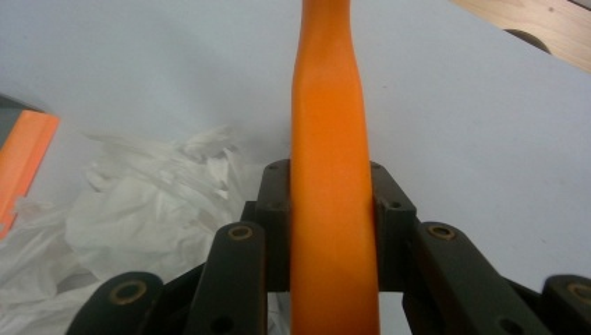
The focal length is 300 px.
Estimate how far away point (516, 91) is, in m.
0.192
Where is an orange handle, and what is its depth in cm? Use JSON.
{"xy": [333, 242], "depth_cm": 7.8}
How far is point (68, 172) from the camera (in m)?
0.159
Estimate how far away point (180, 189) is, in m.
0.125
